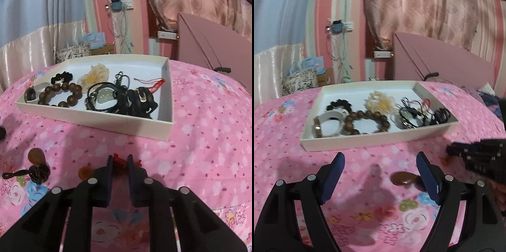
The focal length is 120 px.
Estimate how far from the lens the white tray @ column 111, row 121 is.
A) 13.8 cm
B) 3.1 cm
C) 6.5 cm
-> A) 13.8 cm
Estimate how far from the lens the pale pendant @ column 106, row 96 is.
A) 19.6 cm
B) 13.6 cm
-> A) 19.6 cm
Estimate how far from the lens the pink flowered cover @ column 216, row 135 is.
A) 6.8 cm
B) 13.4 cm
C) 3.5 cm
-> B) 13.4 cm
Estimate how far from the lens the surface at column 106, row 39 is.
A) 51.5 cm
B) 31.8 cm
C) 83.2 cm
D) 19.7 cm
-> C) 83.2 cm
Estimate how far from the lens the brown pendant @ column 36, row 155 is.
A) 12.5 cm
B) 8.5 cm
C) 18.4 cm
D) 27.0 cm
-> A) 12.5 cm
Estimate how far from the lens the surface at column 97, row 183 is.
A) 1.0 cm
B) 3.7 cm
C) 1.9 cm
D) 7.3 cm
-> D) 7.3 cm
